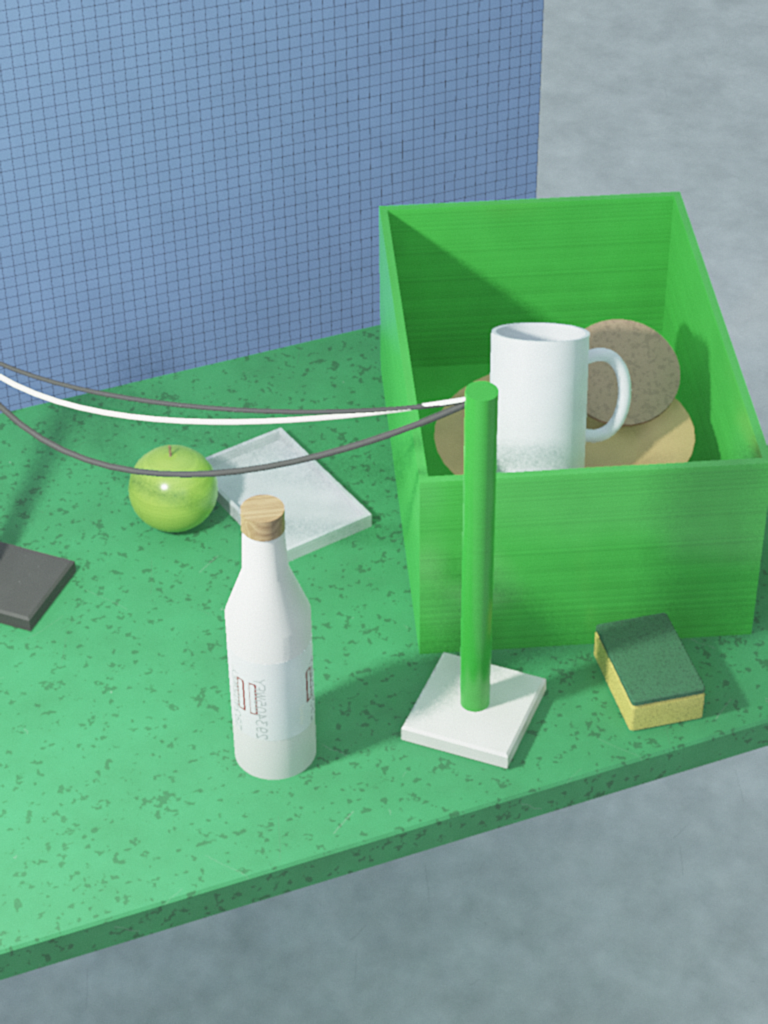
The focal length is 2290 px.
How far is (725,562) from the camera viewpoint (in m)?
1.735

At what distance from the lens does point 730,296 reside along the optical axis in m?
3.222

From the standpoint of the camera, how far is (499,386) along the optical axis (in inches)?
68.96

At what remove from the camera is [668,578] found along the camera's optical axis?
5.711 feet

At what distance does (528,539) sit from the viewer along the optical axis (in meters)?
1.705

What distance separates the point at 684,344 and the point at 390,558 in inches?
12.78

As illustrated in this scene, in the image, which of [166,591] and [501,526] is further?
[166,591]

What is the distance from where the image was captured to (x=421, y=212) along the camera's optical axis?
1.955 metres

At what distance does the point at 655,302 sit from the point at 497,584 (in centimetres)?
41.7

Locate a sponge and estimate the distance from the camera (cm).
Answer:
[649, 671], 170.7 cm

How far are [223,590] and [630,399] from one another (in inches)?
14.06

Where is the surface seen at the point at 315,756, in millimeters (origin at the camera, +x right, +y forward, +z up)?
(-50, 1686, -180)

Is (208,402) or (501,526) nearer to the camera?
(501,526)

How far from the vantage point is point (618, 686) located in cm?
171.2

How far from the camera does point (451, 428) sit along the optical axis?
6.053 feet

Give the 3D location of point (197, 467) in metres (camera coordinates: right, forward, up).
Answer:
(-0.151, 1.854, 0.036)

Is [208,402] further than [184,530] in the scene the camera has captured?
Yes

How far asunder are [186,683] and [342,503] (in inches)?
9.55

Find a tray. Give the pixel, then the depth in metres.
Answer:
[297,486], 1.927 metres
